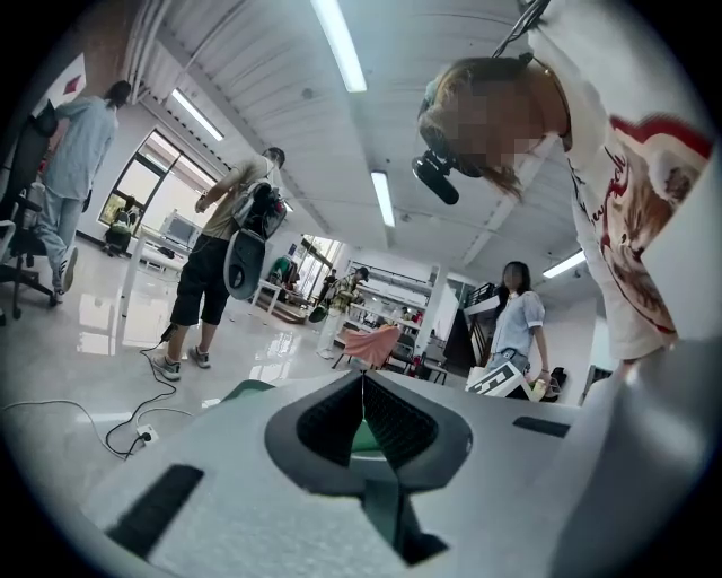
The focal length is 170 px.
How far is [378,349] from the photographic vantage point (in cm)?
225.1

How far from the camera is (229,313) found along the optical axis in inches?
101.85

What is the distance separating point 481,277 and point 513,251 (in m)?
1.14

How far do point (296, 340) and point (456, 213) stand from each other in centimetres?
353.9

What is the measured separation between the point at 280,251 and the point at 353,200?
3.03 meters

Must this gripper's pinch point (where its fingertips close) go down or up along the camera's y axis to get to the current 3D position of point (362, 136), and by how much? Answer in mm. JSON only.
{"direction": "up", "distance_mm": 1867}

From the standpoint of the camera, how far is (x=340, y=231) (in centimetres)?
486.5

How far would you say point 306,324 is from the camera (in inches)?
176.42

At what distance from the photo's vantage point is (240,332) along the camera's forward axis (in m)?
2.10

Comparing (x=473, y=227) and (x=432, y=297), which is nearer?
(x=473, y=227)

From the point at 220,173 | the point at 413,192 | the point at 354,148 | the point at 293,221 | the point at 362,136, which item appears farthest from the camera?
the point at 293,221

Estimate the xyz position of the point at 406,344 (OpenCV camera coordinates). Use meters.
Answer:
(0.909, 1.146, 3.204)

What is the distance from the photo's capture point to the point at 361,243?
14.792ft

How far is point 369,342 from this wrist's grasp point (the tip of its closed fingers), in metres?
2.25

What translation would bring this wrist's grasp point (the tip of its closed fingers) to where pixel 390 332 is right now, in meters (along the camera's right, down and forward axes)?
(0.409, 0.576, 2.175)

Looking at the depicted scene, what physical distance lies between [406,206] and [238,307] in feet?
12.97

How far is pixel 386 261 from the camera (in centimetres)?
463.4

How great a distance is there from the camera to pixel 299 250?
5.19m

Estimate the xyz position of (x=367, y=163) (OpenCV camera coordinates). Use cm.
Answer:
(8.6, -165.0, 196.7)

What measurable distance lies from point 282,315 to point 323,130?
13.050ft

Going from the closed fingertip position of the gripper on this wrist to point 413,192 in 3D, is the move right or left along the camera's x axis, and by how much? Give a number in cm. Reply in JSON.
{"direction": "right", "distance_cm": 82.8}

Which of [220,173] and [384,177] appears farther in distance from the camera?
[220,173]

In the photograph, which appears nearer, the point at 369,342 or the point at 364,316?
the point at 369,342

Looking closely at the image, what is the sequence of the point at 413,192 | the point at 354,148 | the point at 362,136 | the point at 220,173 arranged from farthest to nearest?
the point at 220,173 → the point at 413,192 → the point at 354,148 → the point at 362,136

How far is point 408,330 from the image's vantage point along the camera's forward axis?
3.60 m

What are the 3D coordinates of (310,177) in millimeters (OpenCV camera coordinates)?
(-967, -2123, 2899)

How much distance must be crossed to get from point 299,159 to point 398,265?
337.1 cm
